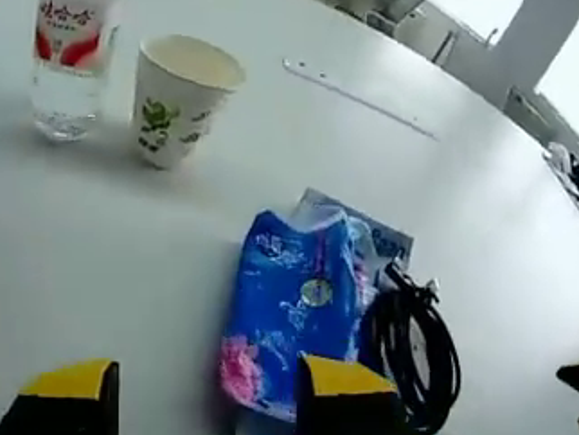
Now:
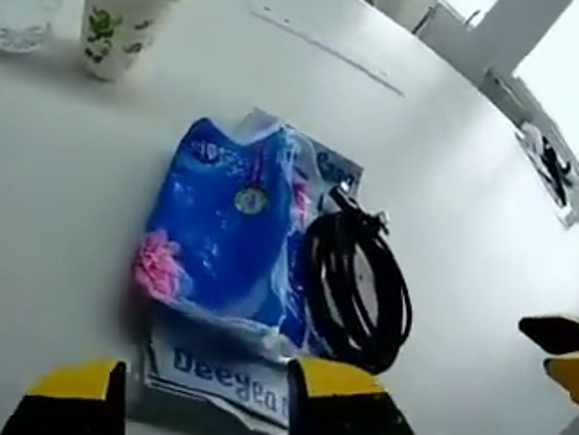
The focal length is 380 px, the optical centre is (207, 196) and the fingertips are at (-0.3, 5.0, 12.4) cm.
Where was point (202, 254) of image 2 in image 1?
[276, 351]
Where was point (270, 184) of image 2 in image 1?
[335, 276]
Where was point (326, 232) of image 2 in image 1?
[385, 312]
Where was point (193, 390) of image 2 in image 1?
out of view
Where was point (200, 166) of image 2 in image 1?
[266, 260]
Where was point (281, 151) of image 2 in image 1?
[344, 244]
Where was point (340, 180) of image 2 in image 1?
[393, 254]
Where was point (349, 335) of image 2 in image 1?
[406, 404]
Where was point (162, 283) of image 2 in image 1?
[246, 388]
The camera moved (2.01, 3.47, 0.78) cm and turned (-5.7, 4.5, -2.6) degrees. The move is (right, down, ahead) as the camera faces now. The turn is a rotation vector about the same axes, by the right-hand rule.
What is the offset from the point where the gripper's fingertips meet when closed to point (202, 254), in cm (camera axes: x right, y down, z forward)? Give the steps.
Same point in image 1: (276, 351)
Lens distortion: too large to triangulate
Depth ≈ 17.9 cm
Right of the camera = (x - centre x) × depth / focal length = (202 - 207) × 17.9 / 380 = -0.2 cm
Down from the camera = (y - centre y) × depth / focal length = (254 - 196) × 17.9 / 380 = 2.7 cm
From the fingertips = (right, down, depth) - fingertips = (-0.2, 2.7, 17.9) - (-0.3, 5.0, 12.4) = (0.1, -2.3, 5.5) cm
Between the fingers? no
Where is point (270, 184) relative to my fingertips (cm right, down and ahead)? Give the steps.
Same point in image 1: (335, 276)
Lens distortion: too large to triangulate
Depth ≈ 21.0 cm
Right of the camera = (x - centre x) × depth / focal length = (270 - 207) × 21.0 / 380 = 3.5 cm
Down from the camera = (y - centre y) × depth / focal length = (184 - 196) × 21.0 / 380 = -0.7 cm
From the fingertips = (right, down, depth) - fingertips = (3.5, -0.7, 21.0) - (-0.3, 5.0, 12.4) = (3.8, -5.7, 8.6) cm
Between the fingers? no
